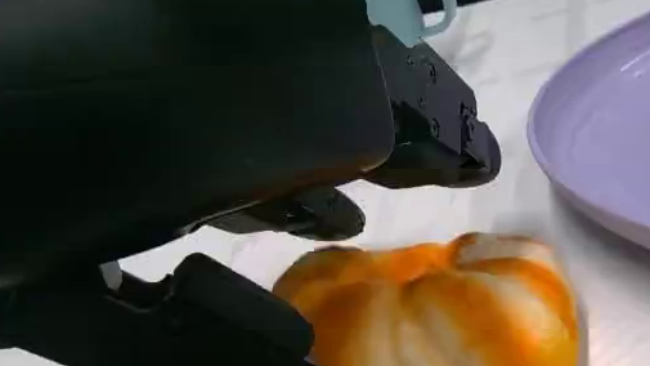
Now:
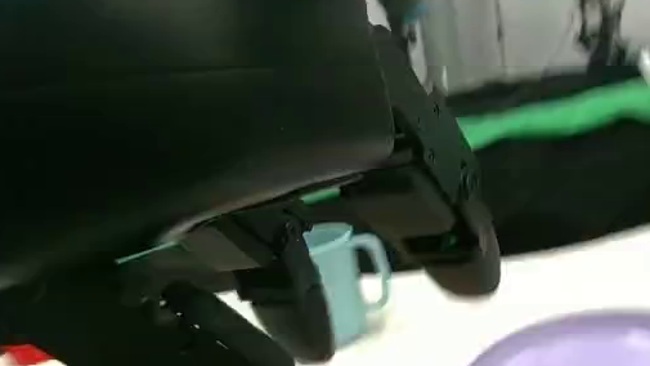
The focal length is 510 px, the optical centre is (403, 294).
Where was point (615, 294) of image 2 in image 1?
out of view
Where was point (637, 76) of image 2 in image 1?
out of view
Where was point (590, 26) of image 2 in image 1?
out of view
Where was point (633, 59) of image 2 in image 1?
out of view
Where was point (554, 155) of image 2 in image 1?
out of view
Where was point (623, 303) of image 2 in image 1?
out of view
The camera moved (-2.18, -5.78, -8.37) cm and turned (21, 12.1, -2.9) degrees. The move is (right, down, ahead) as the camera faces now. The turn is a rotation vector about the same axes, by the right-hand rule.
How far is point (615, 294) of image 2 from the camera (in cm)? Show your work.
In image 1: out of view, so can't triangulate
Depth by eye ≈ 45.7 cm
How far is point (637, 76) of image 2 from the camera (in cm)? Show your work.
In image 1: out of view, so can't triangulate
Depth by eye ≈ 105.3 cm
